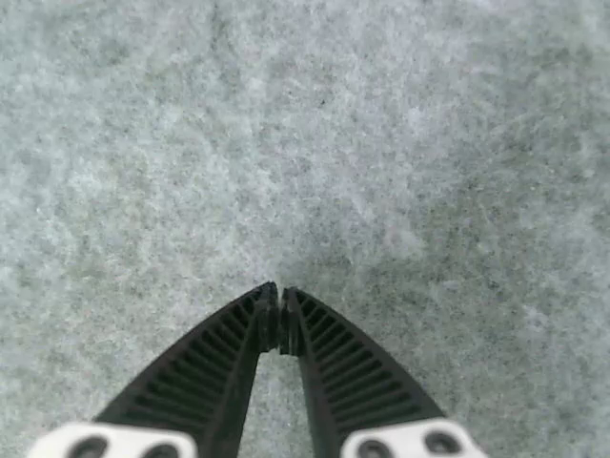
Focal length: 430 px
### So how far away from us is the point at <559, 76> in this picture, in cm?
13.7 centimetres.

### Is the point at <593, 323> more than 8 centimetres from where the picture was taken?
Yes.

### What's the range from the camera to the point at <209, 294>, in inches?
5.5 inches.

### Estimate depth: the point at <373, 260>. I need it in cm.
13.7 centimetres.

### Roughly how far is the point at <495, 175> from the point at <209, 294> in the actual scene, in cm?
9.8 centimetres.

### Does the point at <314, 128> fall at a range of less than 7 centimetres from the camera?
No.

